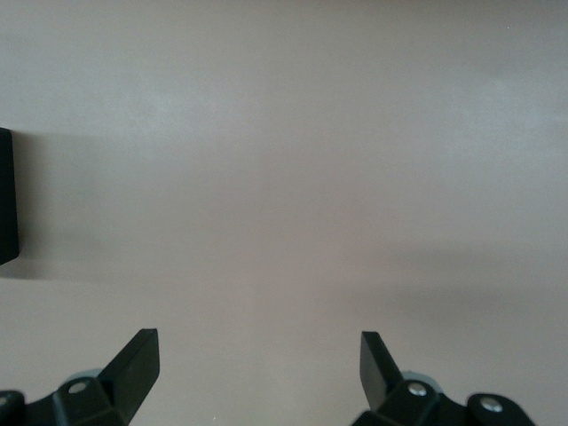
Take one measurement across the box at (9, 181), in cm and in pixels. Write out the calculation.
Physical span ≈ 21.8 cm
Endpoints: (9, 130), (9, 261)
Apparent span = 261 − 130 = 131 px
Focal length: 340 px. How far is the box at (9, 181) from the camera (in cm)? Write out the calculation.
Distance from the camera = focal length × physical span ÷ apparent span = 340 × 21.8 ÷ 131 = 56.6 cm
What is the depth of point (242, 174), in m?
0.561
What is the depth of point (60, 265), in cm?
59.9
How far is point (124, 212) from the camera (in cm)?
57.9
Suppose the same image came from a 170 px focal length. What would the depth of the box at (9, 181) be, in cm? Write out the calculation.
Distance from the camera = focal length × physical span ÷ apparent span = 170 × 21.8 ÷ 131 = 28.3 cm
